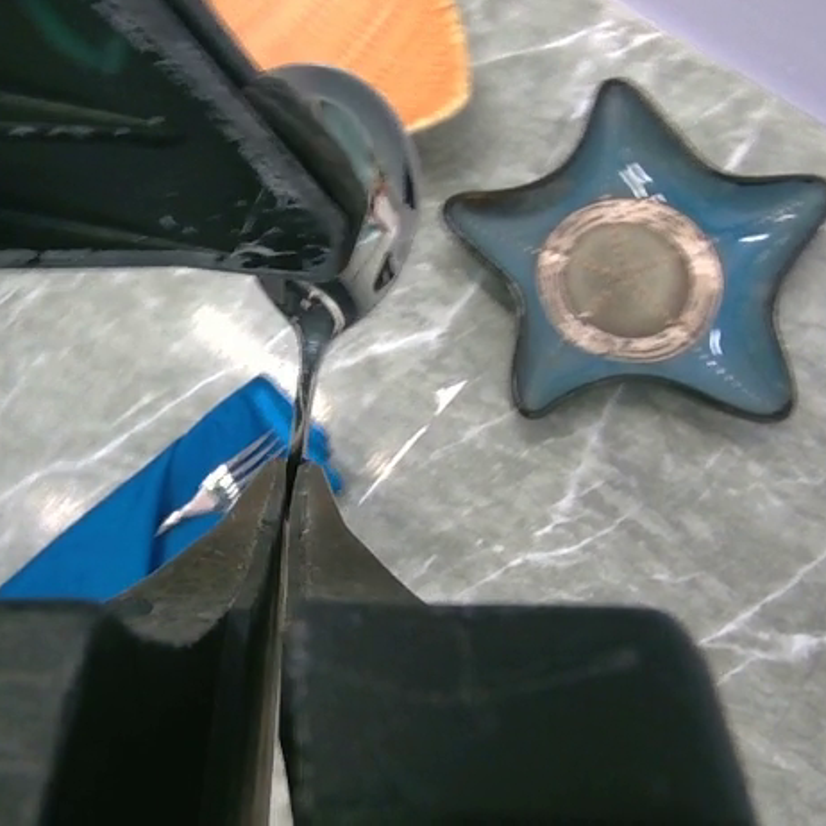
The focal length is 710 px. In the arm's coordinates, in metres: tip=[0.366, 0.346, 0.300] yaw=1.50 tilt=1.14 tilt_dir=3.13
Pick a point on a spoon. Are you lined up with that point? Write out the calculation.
Spoon: pixel (365, 210)
Where the gripper would land if it went straight down: (374, 546)
Offset right in the image ≈ 0.019 m
Offset up in the image ≈ 0.044 m
Image right, in the arm's axes = (cos(yaw), sin(yaw)) = (cos(1.50), sin(1.50)) = (0.071, 0.997)
Image up, in the arm's axes = (-sin(yaw), cos(yaw)) = (-0.997, 0.071)
Move = offset right * image right + offset up * image up = 0.019 * (0.071, 0.997) + 0.044 * (-0.997, 0.071) = (-0.043, 0.022) m
Target = tip + move = (0.366, 0.346) + (-0.043, 0.022) = (0.323, 0.368) m
Length of the move = sqrt((-0.043)^2 + 0.022^2) = 0.048 m
Lined up (within 0.02 m)? 0.048 >= 0.02, so no
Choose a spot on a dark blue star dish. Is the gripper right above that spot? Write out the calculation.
Dark blue star dish: pixel (642, 281)
Where the gripper would land if it went straight down: (374, 546)
Offset right in the image ≈ 0.166 m
Offset up in the image ≈ 0.157 m
Image right, in the arm's axes = (cos(yaw), sin(yaw)) = (cos(1.50), sin(1.50)) = (0.071, 0.997)
Image up, in the arm's axes = (-sin(yaw), cos(yaw)) = (-0.997, 0.071)
Move = offset right * image right + offset up * image up = 0.166 * (0.071, 0.997) + 0.157 * (-0.997, 0.071) = (-0.145, 0.177) m
Target = tip + move = (0.366, 0.346) + (-0.145, 0.177) = (0.221, 0.523) m
Length of the move = sqrt((-0.145)^2 + 0.177^2) = 0.229 m
Lined up (within 0.02 m)? 0.229 >= 0.02, so no
